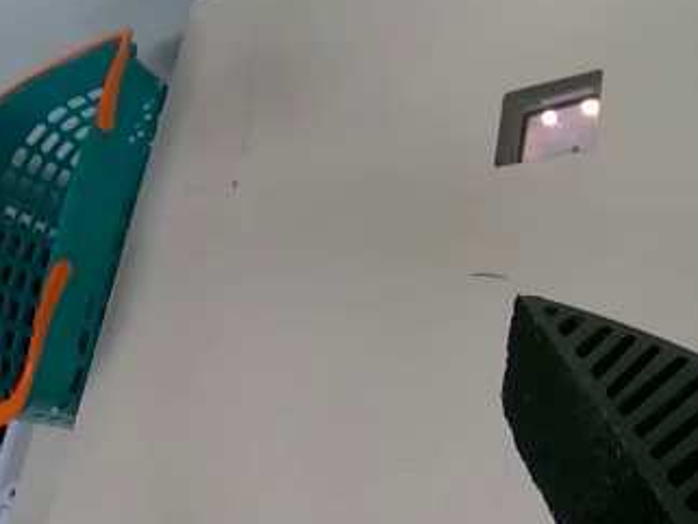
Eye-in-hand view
Q1. Compute the depth of the surface at x=57, y=144 in camera coordinates.
A1. Roughly 956 mm

Q2. Compute the depth of the surface at x=285, y=348 in camera coordinates.
A2. Roughly 572 mm

Q3. Compute the depth of the basket @ x=107, y=231 in camera coordinates.
A3. Roughly 731 mm

